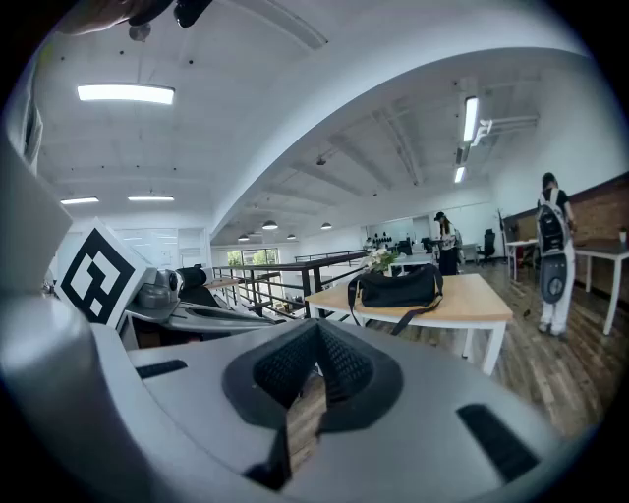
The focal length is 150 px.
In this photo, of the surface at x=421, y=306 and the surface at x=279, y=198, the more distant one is the surface at x=279, y=198.
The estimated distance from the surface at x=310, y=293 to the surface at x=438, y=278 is 1.00 metres.
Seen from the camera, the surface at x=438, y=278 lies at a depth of 0.61 metres.
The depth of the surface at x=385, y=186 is 5.22 metres.
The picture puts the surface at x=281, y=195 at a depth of 5.11 metres.
